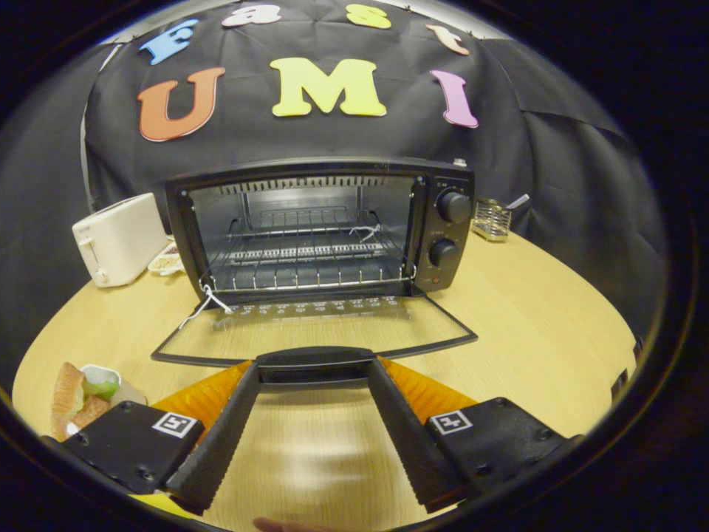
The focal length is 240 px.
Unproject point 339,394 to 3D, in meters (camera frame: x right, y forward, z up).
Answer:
(-0.009, 0.179, -0.126)

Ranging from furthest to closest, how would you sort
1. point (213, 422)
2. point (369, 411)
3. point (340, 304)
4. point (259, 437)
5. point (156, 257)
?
1. point (156, 257)
2. point (340, 304)
3. point (369, 411)
4. point (259, 437)
5. point (213, 422)

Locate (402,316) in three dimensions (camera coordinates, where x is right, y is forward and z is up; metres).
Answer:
(0.058, 0.281, -0.068)

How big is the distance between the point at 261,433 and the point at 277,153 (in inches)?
26.50

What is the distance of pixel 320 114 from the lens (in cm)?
55.1

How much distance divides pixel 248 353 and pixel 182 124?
72.6 cm

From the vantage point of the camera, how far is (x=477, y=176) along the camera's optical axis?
740 millimetres

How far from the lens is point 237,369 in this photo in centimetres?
12.1

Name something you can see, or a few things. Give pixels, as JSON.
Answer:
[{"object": "toaster oven", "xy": [319, 225]}, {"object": "door handle", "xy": [315, 362]}]

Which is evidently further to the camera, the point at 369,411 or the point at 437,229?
the point at 437,229

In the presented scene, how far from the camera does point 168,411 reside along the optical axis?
60 millimetres

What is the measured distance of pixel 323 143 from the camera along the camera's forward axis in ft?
1.91

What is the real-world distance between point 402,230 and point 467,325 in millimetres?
152

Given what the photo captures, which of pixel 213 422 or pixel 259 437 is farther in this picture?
pixel 259 437

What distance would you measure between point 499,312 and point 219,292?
0.36 metres

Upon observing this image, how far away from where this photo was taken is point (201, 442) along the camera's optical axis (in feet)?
0.16

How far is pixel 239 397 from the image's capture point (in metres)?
0.09

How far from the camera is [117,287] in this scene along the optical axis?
0.975 feet
